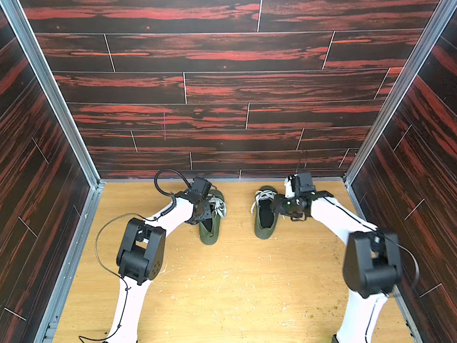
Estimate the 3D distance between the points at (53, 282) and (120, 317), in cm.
47.2
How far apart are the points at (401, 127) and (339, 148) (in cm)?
24.1
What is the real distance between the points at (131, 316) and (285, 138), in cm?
85.0
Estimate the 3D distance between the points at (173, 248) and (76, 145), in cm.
57.4
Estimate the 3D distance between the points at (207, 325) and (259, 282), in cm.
22.8
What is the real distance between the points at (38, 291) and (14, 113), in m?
0.554
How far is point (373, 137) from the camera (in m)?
1.055
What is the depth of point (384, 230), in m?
0.545
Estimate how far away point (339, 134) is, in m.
1.067
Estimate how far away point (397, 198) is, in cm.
94.0
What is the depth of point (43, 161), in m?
0.891
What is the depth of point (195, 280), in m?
0.925
